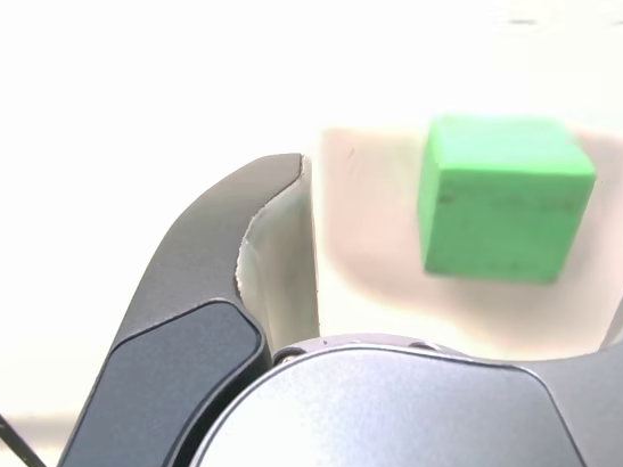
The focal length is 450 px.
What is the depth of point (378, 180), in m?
0.171
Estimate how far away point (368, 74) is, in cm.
15.0
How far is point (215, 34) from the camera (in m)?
0.152
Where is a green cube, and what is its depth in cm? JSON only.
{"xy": [506, 187], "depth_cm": 12.1}
